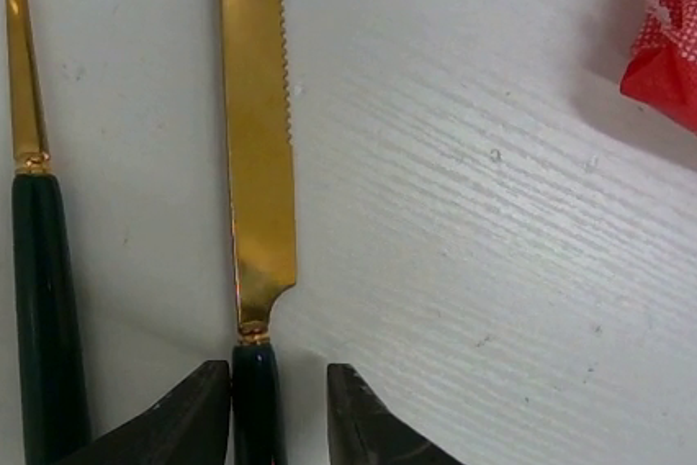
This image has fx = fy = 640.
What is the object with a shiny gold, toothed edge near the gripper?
It is a table knife.
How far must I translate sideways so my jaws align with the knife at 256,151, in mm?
7 millimeters left or so.
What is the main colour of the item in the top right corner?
The item in the top right corner is mainly red.
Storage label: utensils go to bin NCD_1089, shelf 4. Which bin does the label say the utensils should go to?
The label says they should go to bin NCD_1089.
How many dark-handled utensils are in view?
Two utensils.
